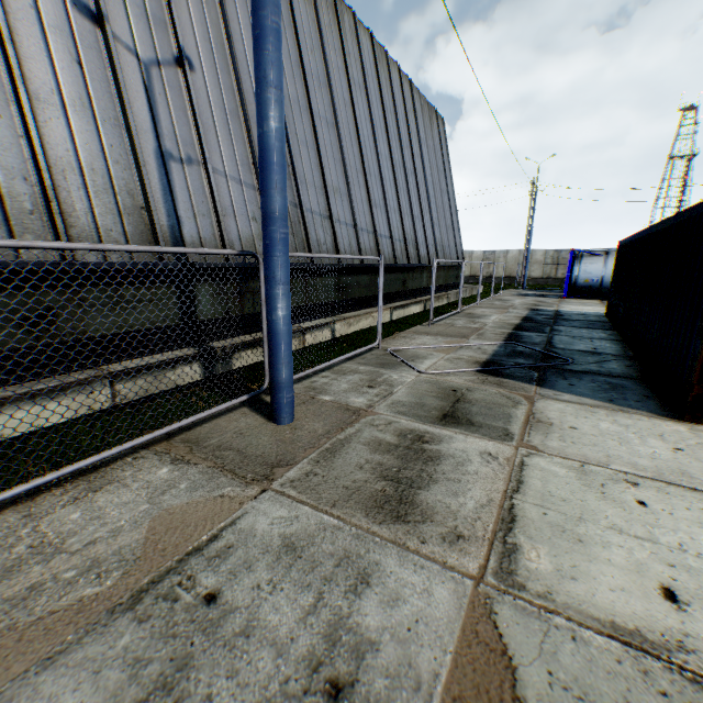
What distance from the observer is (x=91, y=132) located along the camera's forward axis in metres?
5.51

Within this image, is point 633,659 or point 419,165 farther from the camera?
point 419,165

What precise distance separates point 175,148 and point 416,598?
7.97 meters

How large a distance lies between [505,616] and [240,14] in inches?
478

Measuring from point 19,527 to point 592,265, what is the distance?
2567cm

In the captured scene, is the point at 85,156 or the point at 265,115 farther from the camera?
the point at 85,156

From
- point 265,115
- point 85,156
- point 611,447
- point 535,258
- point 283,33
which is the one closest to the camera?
point 265,115

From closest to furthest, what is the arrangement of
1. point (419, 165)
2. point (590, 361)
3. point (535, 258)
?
point (590, 361) → point (419, 165) → point (535, 258)

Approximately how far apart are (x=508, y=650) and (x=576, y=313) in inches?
646

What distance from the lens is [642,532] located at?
276 centimetres

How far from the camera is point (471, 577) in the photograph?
92.5 inches

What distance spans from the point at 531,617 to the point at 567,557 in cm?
66

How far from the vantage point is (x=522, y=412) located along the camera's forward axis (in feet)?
16.4

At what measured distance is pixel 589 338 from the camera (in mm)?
10031

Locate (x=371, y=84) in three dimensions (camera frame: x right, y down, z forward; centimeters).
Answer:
(83, -1098, 1443)

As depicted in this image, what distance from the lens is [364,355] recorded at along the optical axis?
316 inches

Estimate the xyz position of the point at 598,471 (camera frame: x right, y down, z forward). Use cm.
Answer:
(250, 122, 356)

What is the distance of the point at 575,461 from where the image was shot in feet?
12.3

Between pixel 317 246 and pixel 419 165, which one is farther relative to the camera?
pixel 419 165

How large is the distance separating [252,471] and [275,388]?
118 cm

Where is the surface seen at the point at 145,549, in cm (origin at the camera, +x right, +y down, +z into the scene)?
(-150, 144, 255)

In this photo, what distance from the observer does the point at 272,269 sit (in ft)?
13.4

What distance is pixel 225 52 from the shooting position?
7977mm
